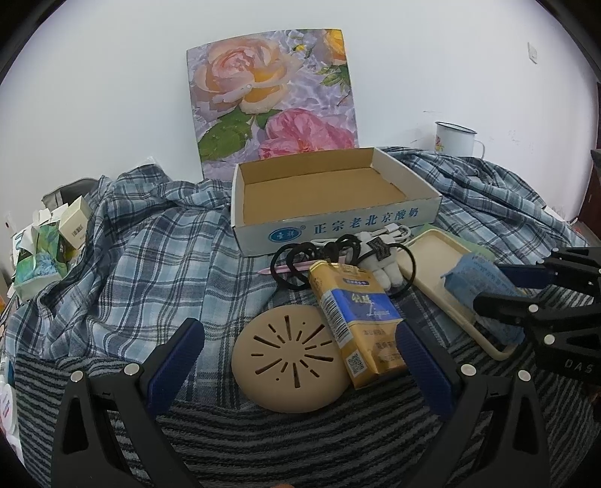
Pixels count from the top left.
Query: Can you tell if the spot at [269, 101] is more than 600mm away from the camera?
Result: No
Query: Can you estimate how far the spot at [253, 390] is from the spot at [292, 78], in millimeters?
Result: 445mm
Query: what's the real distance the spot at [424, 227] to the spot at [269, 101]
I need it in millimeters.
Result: 326mm
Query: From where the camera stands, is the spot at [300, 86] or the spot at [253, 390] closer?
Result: The spot at [253, 390]
